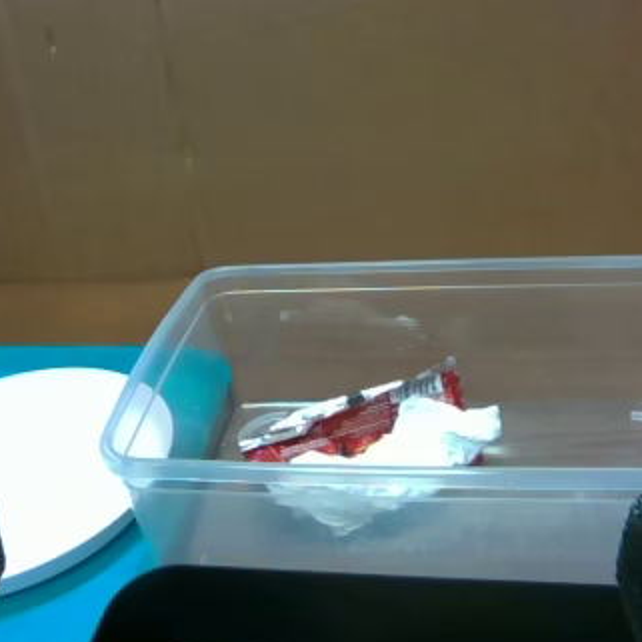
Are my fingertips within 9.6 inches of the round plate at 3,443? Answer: No.
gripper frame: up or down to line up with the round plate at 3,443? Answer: Down.
